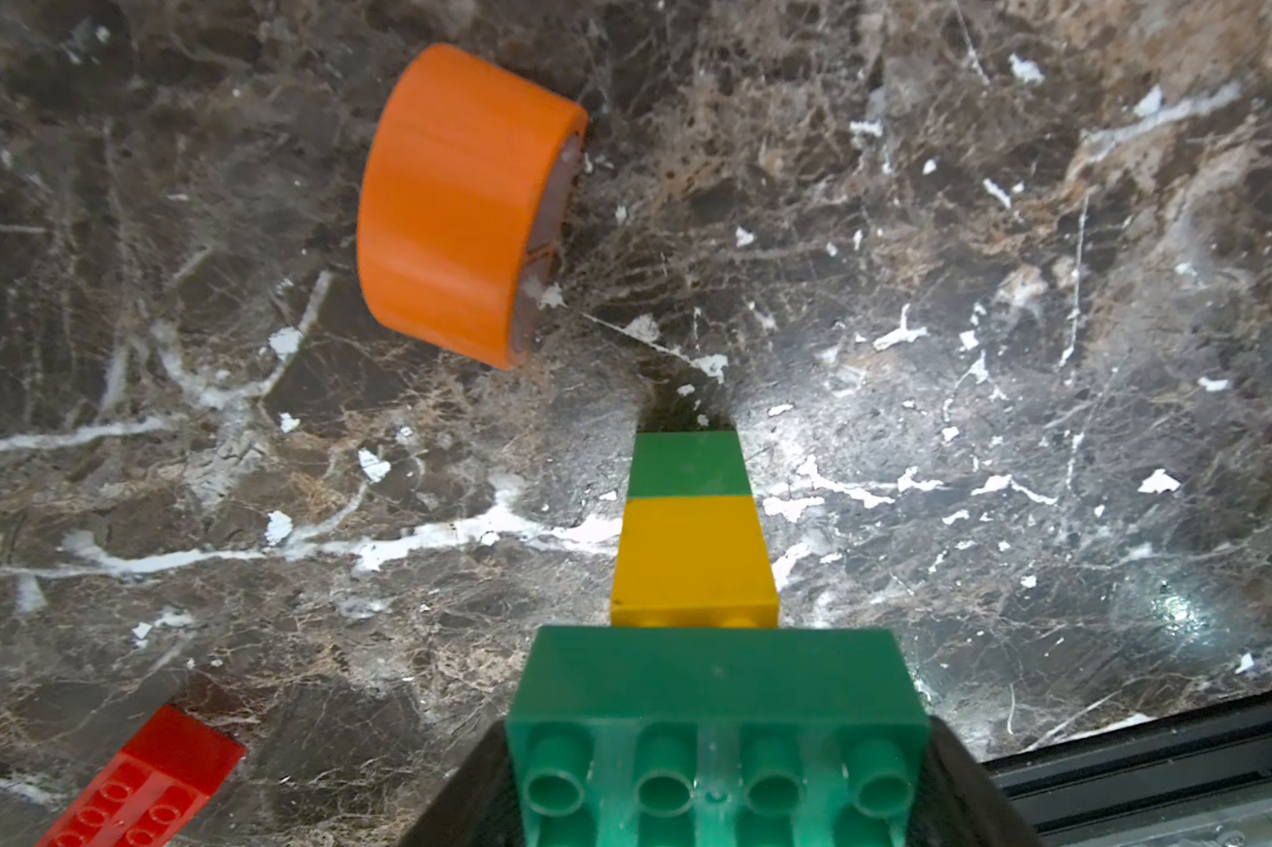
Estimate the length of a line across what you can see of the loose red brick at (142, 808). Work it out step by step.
Real size: about 3.1 cm
Opposite edges: (101, 771), (172, 836)
Size in the image = sqrt((172 - 101)^2 + (836 - 771)^2) = 96 px
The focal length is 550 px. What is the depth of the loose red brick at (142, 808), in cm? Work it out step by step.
Depth = focal length * real size / size in the image = 550 * 3.1 / 96 = 17.8 cm
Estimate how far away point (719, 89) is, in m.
0.137
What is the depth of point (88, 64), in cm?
12.7
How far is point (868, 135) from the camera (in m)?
0.142
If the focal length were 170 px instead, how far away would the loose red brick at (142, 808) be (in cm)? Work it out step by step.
Depth = focal length * real size / size in the image = 170 * 3.1 / 96 = 5.5 cm
